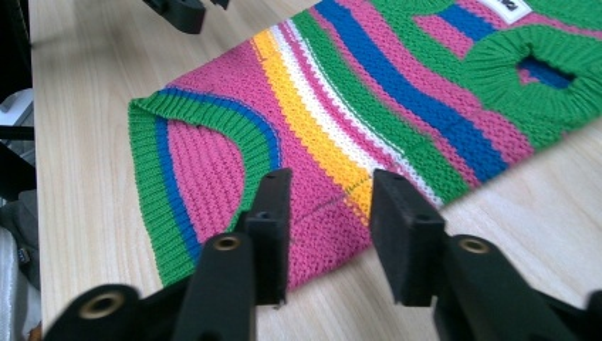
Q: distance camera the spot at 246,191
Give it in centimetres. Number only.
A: 16.4
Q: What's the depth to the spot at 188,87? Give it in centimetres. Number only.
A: 20.6
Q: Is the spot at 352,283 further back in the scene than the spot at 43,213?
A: no
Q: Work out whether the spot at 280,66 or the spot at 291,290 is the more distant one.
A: spot at 280,66
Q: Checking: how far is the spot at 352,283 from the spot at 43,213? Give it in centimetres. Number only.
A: 20.5
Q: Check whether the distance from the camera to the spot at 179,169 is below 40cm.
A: yes
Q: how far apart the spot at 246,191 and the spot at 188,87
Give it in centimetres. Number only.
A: 9.2
